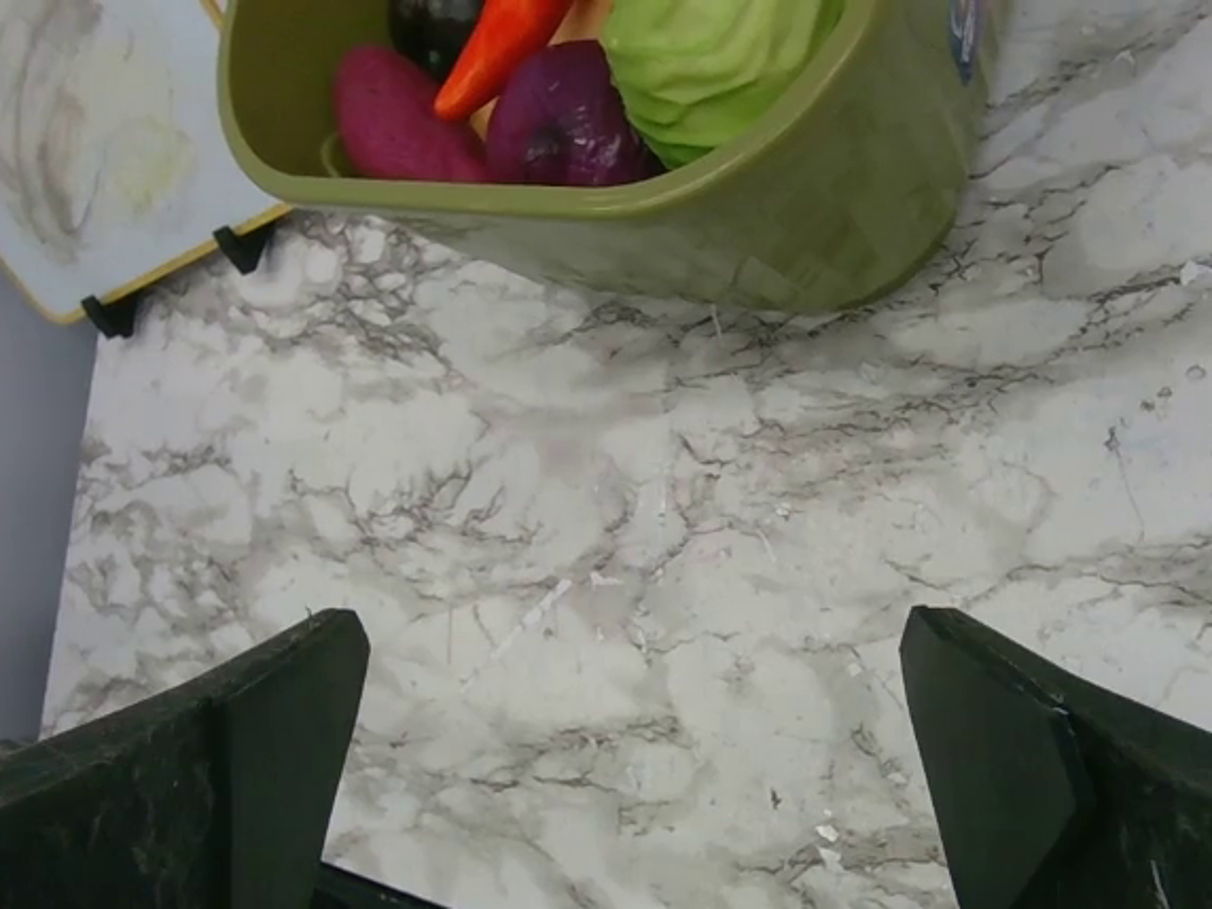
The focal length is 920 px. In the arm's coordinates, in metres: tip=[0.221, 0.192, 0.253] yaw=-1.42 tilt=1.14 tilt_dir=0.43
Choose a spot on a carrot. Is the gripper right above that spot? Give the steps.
Carrot: at (486, 62)
Going straight down, the gripper lands at: (978, 655)
Error right in the image: about -0.122 m
Error up in the image: about 0.209 m
Image right, in the arm's axes = (cos(yaw), sin(yaw)) = (cos(-1.42), sin(-1.42)) = (0.150, -0.989)
Image up, in the arm's axes = (-sin(yaw), cos(yaw)) = (0.989, 0.150)
Move = error right * image right + error up * image up = -0.122 * (0.150, -0.989) + 0.209 * (0.989, 0.150) = (0.188, 0.152) m
Goal = tip + move = (0.221, 0.192) + (0.188, 0.152) = (0.409, 0.344) m
Length of the move = sqrt(0.188^2 + 0.152^2) = 0.242 m
Lined up (within 0.02 m)? 0.242 >= 0.02, so no
